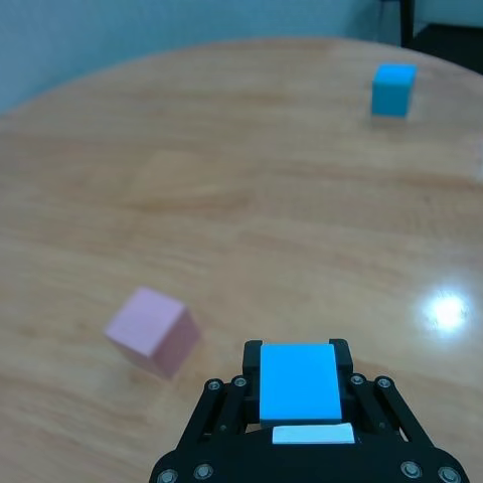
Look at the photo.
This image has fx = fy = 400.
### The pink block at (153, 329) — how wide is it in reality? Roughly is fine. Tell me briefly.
4 cm, roughly.

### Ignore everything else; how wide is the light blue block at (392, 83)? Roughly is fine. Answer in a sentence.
I'd put it at 3 cm.

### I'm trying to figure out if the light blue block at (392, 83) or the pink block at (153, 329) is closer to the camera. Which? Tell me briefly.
Closer: the pink block

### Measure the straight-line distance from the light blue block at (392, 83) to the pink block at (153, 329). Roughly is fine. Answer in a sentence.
It's about 26 cm.

